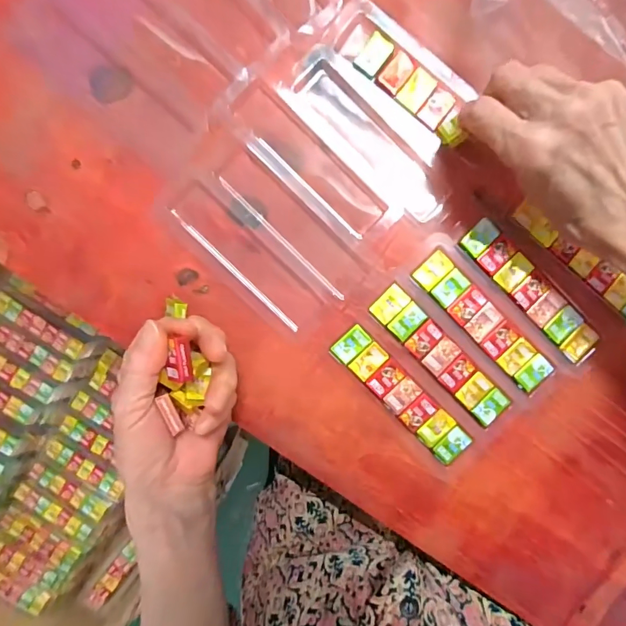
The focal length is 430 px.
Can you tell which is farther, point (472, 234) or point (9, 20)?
point (9, 20)

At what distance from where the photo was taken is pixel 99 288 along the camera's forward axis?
1.027ft

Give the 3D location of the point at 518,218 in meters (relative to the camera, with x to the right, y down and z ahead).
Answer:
(0.141, -0.064, 0.286)

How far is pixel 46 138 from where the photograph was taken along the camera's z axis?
1.043ft

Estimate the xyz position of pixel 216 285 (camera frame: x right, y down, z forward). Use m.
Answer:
(-0.066, -0.018, 0.308)

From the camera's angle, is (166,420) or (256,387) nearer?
(166,420)

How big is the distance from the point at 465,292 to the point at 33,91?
32.3cm

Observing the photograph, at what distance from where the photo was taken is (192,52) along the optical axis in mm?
304

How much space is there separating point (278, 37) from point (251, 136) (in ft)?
0.21

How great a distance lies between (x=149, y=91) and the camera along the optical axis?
0.31 meters

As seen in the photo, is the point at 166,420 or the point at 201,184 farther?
the point at 201,184

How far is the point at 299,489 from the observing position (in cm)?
44.3

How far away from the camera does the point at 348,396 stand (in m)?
0.30

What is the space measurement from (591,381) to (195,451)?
0.908ft

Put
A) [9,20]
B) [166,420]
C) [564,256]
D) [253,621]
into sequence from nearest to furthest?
1. [166,420]
2. [564,256]
3. [9,20]
4. [253,621]

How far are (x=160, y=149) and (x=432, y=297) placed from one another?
0.21 metres

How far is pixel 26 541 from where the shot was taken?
62.4 centimetres

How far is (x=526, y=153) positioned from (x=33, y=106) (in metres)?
0.32

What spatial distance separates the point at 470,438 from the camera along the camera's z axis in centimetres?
29.2

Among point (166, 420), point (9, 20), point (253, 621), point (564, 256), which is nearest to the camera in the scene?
point (166, 420)

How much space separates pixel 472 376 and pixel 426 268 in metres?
0.08

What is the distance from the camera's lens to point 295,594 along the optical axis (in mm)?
375

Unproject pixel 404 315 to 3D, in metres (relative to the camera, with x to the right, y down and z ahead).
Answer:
(0.065, 0.002, 0.293)
